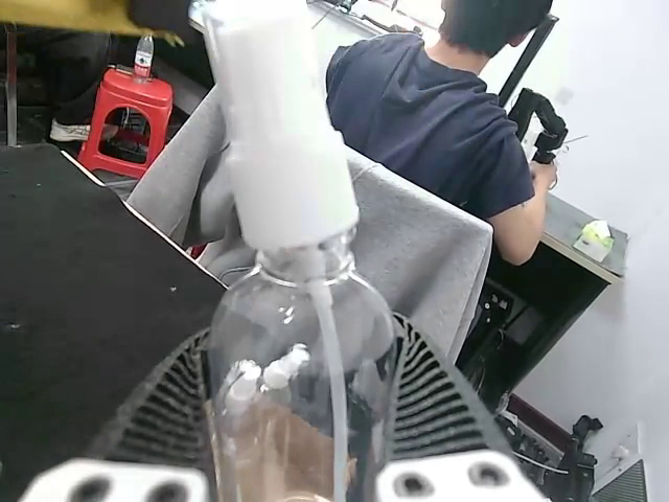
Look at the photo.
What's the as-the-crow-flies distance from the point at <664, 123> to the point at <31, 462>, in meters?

Roughly 2.180 meters

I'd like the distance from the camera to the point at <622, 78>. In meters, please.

Roughly 1.876 meters

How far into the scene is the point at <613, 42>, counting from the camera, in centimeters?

Roughly 186.9 centimeters

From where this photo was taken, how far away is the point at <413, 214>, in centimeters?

Roughly 66.5 centimeters

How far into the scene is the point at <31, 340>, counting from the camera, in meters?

Roughly 0.438 meters

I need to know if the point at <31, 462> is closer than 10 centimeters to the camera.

No

